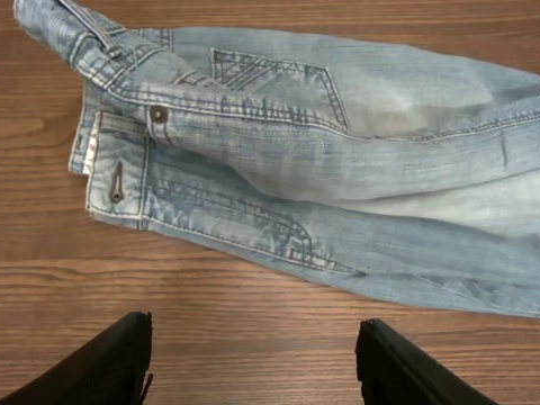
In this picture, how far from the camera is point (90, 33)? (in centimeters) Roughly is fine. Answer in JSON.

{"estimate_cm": 18}

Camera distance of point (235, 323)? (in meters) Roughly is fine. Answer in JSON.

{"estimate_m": 0.30}

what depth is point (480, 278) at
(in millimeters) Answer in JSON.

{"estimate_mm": 293}

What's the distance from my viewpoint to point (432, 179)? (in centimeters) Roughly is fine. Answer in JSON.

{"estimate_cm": 29}

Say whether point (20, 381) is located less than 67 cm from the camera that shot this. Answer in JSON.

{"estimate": true}

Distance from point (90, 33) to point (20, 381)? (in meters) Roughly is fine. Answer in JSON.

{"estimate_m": 0.27}

